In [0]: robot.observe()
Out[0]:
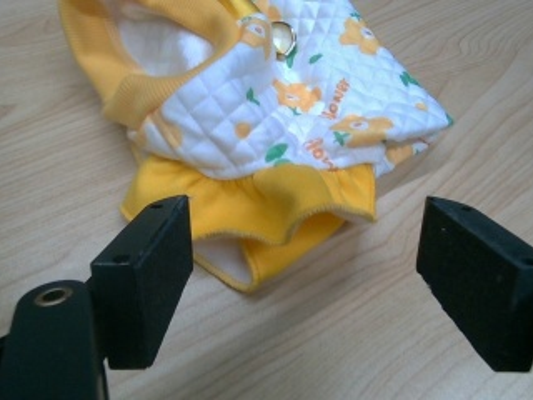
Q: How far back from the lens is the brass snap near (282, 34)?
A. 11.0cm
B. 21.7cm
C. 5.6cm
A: B
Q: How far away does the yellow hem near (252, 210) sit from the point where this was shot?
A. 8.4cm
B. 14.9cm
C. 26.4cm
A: B
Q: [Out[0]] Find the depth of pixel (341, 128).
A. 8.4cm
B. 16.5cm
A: B
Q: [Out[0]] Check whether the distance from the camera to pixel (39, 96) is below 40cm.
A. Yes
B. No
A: A
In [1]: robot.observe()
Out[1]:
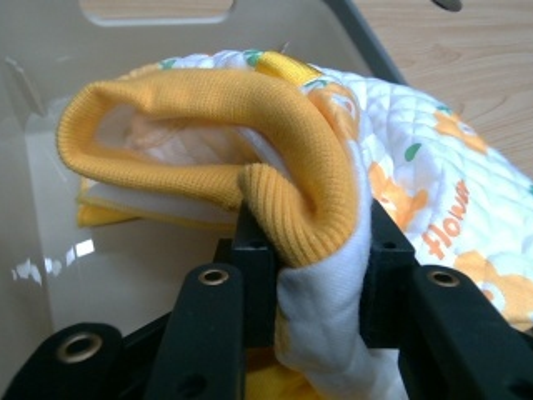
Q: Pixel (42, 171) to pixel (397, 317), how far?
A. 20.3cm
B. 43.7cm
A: A
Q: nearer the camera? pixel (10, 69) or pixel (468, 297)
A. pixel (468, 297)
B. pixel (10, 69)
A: A
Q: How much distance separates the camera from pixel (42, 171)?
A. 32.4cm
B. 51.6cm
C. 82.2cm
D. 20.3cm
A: D
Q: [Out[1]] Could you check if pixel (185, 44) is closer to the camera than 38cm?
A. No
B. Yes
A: B
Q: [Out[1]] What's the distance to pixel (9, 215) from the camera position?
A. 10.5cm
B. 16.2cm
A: B
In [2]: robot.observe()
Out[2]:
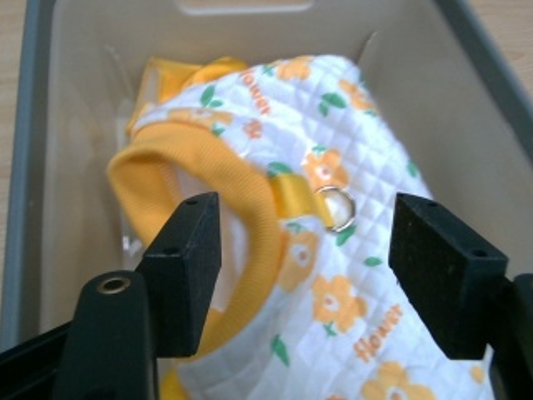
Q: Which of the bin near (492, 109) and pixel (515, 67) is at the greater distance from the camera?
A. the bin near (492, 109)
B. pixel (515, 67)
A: B
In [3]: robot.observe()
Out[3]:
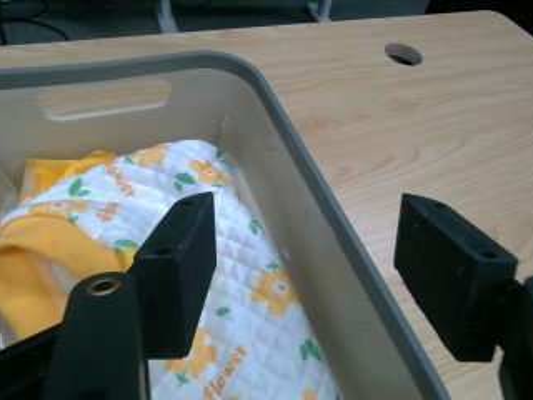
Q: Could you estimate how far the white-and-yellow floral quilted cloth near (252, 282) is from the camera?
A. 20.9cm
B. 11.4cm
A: A
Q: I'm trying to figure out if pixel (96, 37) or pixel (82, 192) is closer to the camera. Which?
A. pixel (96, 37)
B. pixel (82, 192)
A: B
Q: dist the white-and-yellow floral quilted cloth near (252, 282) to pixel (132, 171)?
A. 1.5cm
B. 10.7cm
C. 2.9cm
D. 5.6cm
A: B
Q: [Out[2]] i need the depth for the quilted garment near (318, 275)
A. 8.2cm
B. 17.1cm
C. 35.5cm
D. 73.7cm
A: B
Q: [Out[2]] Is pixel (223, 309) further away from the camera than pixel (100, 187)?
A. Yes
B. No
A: B
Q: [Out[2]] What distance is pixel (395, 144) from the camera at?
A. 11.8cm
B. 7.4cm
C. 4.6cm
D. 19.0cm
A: D
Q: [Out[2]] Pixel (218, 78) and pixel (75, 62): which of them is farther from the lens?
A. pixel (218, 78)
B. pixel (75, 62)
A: A
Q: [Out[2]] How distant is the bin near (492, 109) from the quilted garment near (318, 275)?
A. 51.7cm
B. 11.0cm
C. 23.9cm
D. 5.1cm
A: B
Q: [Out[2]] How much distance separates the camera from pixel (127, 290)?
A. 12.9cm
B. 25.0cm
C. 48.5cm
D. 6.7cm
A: D
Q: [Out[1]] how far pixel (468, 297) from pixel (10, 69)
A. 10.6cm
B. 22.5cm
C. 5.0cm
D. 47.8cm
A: B
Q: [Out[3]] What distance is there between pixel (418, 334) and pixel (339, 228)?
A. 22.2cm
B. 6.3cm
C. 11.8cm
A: C
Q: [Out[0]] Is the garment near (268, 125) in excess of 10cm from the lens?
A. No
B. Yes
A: B
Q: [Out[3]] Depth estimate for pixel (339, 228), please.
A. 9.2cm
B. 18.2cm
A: B
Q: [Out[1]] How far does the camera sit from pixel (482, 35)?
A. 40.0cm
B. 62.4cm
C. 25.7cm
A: A
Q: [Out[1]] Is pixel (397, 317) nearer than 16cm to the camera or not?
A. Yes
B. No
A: A
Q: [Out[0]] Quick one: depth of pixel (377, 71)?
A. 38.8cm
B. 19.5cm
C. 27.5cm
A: B
